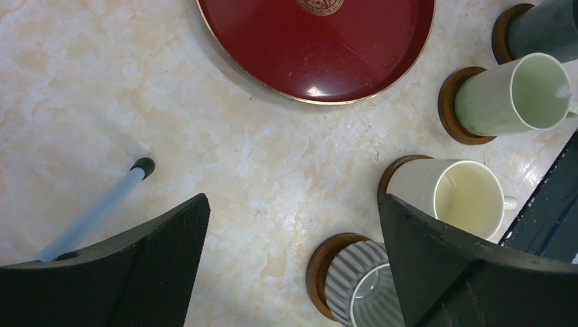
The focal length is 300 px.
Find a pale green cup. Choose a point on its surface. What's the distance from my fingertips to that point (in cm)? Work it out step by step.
Where the fingertips would meet: pixel (293, 201), depth: about 14.9 cm
Pale green cup: pixel (530, 98), depth: about 36.2 cm
Forward = object depth - fingertip depth = 36.2 - 14.9 = 21.3 cm
Right of the fingertips: about 29.5 cm
Down from the fingertips: about -10.0 cm
Distance = sqrt(forward^2 + right^2 + down^2) = sqrt(21.3^2 + 29.5^2 + (-10.0)^2) = 37.7 cm
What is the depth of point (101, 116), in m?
0.31
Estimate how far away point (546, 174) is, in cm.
45.0
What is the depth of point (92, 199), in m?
0.31
